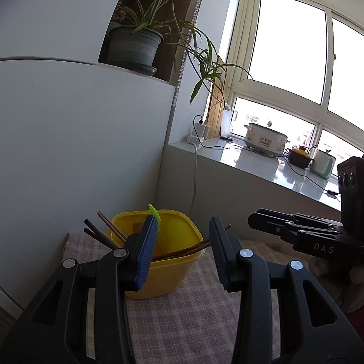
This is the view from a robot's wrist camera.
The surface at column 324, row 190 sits 54.0 centimeters from the camera.
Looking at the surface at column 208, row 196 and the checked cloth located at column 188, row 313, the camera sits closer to the checked cloth located at column 188, row 313.
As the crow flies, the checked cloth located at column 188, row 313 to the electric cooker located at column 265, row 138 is 88.4 centimeters.
